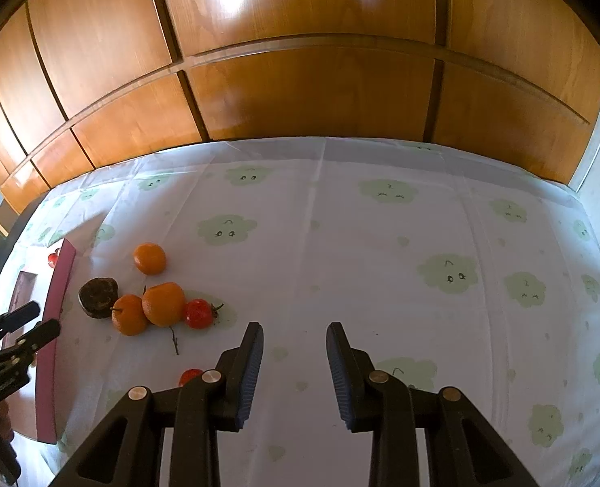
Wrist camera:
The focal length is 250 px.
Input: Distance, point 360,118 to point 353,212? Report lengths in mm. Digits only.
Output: 179
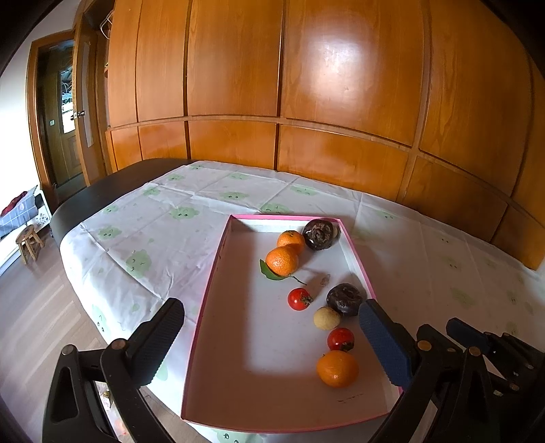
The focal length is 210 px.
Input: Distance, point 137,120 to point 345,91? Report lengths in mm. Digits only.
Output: 927
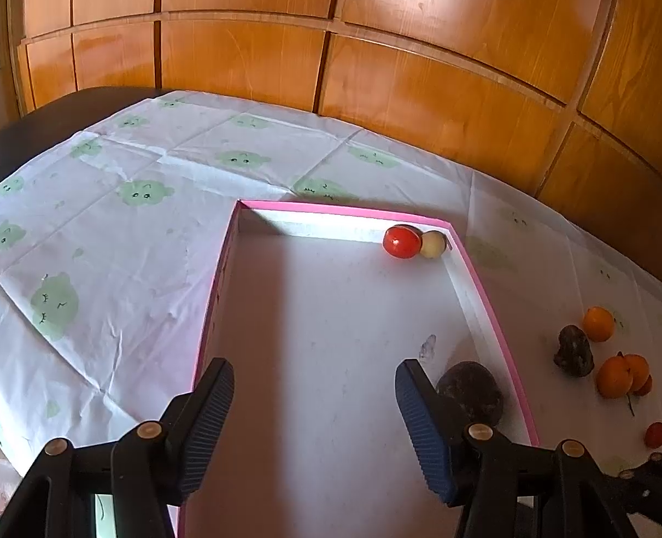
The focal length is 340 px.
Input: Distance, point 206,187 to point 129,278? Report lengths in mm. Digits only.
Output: 130
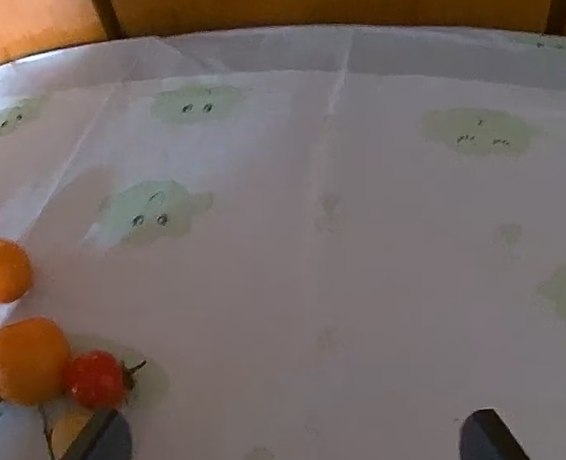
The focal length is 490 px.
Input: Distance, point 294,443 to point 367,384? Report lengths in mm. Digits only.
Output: 37
